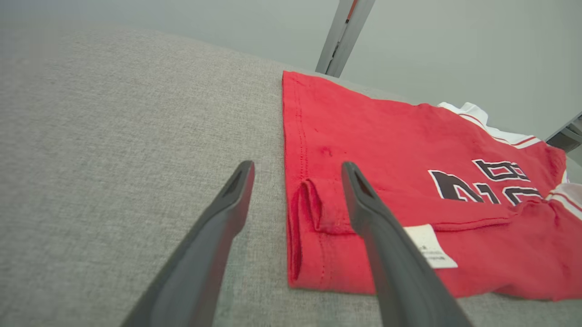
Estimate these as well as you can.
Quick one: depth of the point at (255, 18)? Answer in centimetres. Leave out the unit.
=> 51.7
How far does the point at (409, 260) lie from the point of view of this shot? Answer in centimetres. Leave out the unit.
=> 6.0
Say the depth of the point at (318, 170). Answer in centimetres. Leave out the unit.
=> 16.9
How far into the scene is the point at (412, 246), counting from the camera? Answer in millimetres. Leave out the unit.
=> 64
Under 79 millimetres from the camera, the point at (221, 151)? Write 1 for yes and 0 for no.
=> 0
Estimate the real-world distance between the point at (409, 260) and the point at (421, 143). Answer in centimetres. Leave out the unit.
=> 21.7
